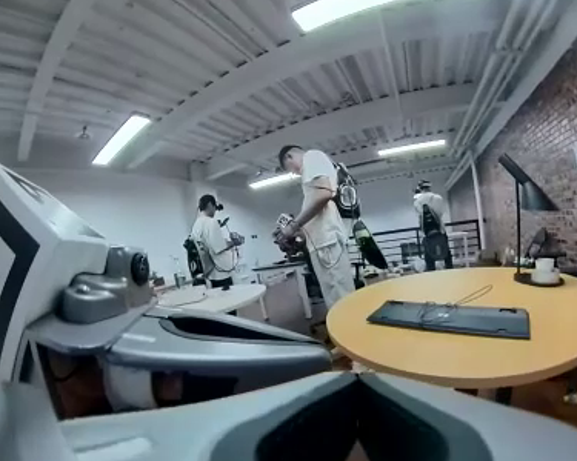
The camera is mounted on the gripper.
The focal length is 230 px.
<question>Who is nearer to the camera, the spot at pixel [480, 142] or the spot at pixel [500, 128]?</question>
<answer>spot at pixel [500, 128]</answer>
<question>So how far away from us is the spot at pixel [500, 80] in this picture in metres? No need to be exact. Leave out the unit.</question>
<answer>1.7</answer>
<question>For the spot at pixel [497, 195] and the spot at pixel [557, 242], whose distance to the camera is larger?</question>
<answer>spot at pixel [497, 195]</answer>
